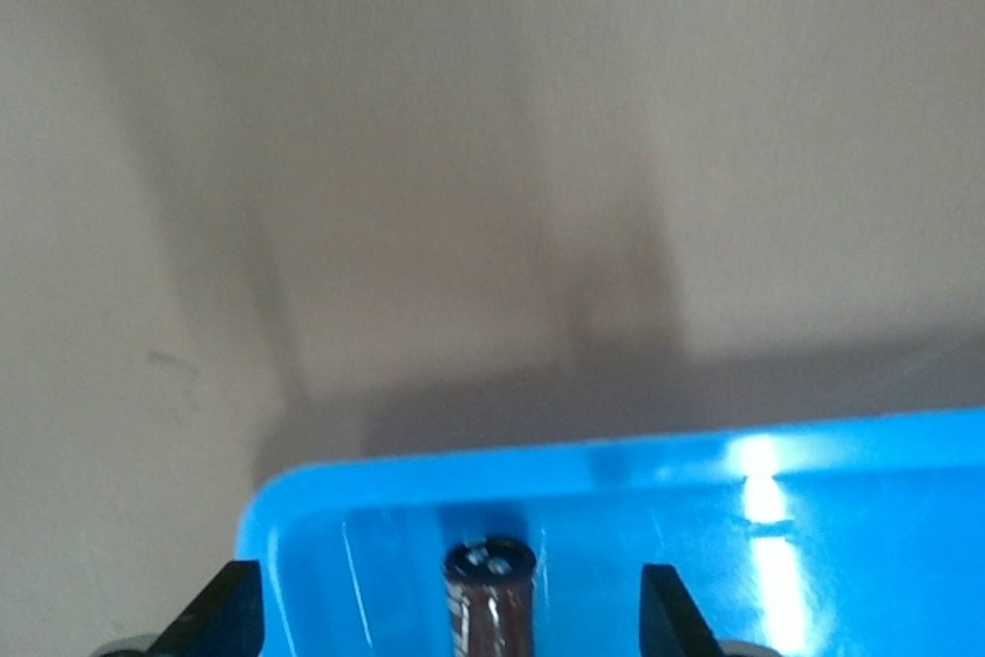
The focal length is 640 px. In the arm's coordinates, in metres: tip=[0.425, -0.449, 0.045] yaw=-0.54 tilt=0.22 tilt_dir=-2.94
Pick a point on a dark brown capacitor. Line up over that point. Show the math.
Dark brown capacitor: at (489, 571)
Spot straight below the gripper: (486, 506)
Error right in the picture ≈ 0.004 m
Error up in the picture ≈ -0.011 m
Picture right, in the arm's axes = (cos(yaw), sin(yaw)) = (cos(-0.54), sin(-0.54)) = (0.858, -0.514)
Picture up, in the arm's axes = (-sin(yaw), cos(yaw)) = (0.514, 0.858)
Move = error right × picture right + error up × picture up = 0.004 × (0.858, -0.514) + (-0.011) × (0.514, 0.858) = (-0.002, -0.011) m
Target = tip + move = (0.425, -0.449) + (-0.002, -0.011) = (0.423, -0.460) m
Distance to move = √((-0.002)² + (-0.011)²) = 0.011 m
Lined up already (within 0.02 m)? 0.011 < 0.02, so yes
